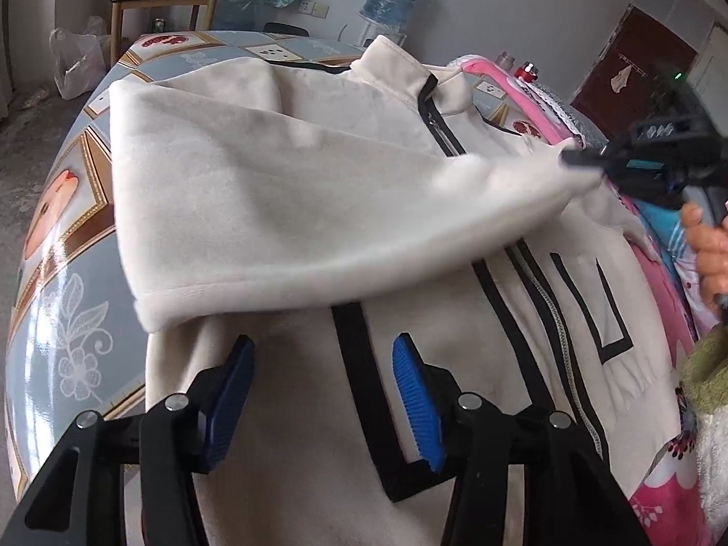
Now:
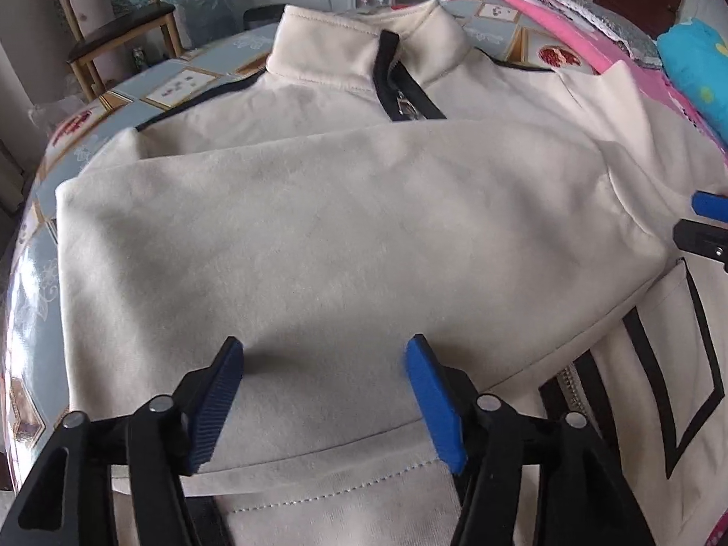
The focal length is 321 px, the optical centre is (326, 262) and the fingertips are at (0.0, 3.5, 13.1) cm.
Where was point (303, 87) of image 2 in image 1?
[375, 88]
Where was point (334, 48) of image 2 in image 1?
[400, 73]
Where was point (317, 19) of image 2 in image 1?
[397, 51]
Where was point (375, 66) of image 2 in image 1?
[419, 93]
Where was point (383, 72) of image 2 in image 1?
[422, 98]
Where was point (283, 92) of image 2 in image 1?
[363, 85]
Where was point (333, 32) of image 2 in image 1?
[404, 63]
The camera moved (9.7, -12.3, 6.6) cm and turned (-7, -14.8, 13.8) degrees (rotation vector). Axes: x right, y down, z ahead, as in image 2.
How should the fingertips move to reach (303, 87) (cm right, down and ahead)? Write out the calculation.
Same point in image 1: (375, 88)
Lens distortion: significant, but it mostly cancels in the depth
Corrected for the turn = (375, 88) rotated by (7, 14.8, -13.8) degrees = (416, 2)
Disparity in x = 416 - 303 = 113 px
Pixels from centre = 416 - 326 = 90 px
Depth = (focal length · move right - pixels from centre · move ahead) / disparity = (321 · 9.7 - 90 · 6.6) / 113 = (3113.7 - 594) / 113 = 2519.7 / 113 = 22.3 cm
Right of the camera ≈ -1.8 cm
Down from the camera ≈ -13.6 cm
Offset = (right, down, depth) - fingertips = (-1.8, -13.6, 22.3) - (0.0, 3.5, 13.1) = (-1.8, -17.1, 9.2) cm
Between the fingers? no
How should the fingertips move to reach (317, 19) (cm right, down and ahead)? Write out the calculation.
Same point in image 1: (397, 51)
Lens distortion: too large to triangulate
Depth ≈ 18.9 cm
Right of the camera ≈ -0.6 cm
Down from the camera ≈ -18.2 cm
Offset = (right, down, depth) - fingertips = (-0.6, -18.2, 18.9) - (0.0, 3.5, 13.1) = (-0.6, -21.7, 5.8) cm
Between the fingers? no
